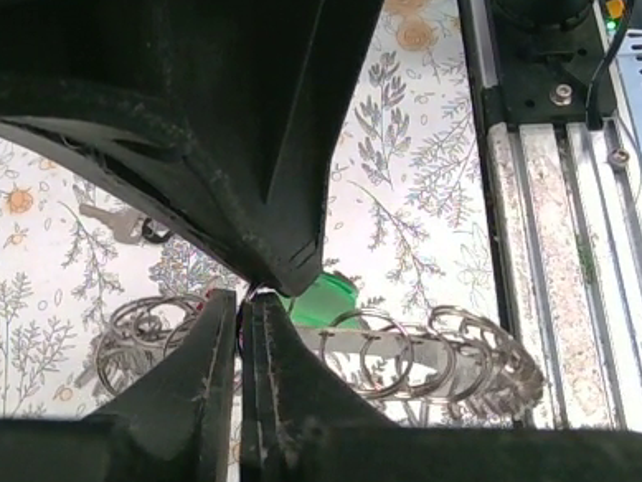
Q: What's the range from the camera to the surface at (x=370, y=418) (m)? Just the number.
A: 0.078
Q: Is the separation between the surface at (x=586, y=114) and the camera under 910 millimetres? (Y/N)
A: Y
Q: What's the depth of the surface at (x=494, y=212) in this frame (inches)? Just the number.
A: 16.9
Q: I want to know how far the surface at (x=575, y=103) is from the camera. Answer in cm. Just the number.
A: 43.6
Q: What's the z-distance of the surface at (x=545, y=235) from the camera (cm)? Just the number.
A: 40.9
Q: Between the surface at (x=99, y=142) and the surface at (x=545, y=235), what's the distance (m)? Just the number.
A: 0.368
